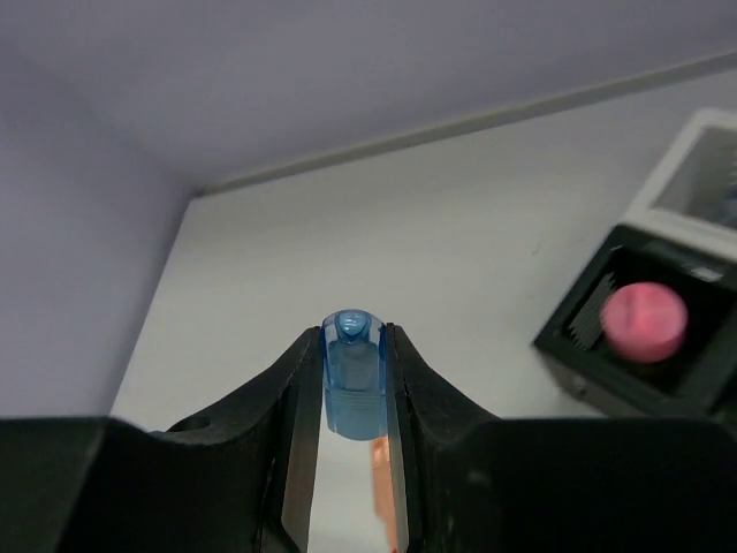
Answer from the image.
Q: I need to know which is nearer the camera, pixel x=449, y=424 or pixel x=189, y=375. Answer in a sentence.
A: Between pixel x=189, y=375 and pixel x=449, y=424, the nearer to the camera turns out to be pixel x=449, y=424.
Q: How far is pixel x=62, y=393 from where the picture was taken? Answer in a sentence.
A: The range from the camera to pixel x=62, y=393 is 66.7 centimetres.
Q: Compute the depth of pixel x=176, y=399 in camera coordinates. Answer in a sentence.
A: From the lens, pixel x=176, y=399 is about 64.5 centimetres away.
